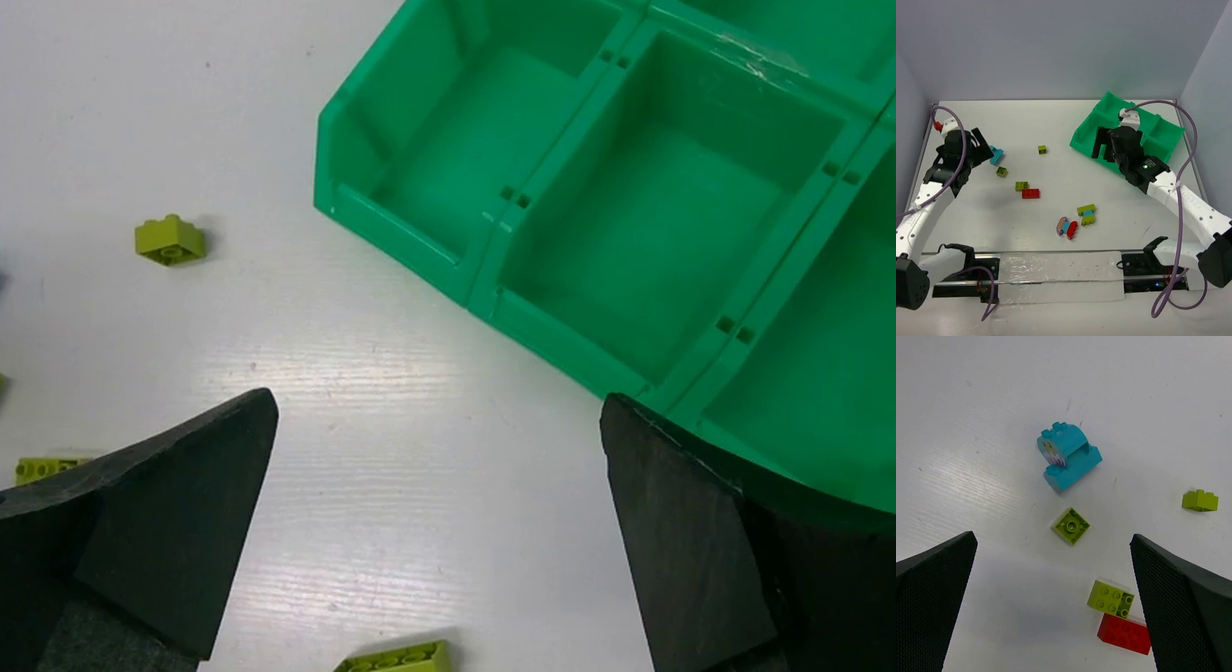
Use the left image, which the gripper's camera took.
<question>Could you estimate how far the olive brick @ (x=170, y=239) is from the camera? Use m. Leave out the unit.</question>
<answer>0.375</answer>
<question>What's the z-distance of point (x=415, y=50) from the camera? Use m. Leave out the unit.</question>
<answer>0.336</answer>
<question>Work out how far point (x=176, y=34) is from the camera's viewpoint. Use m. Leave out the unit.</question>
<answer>0.443</answer>
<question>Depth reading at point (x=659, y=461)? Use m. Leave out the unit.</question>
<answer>0.106</answer>
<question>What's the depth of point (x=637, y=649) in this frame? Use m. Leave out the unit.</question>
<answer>0.310</answer>
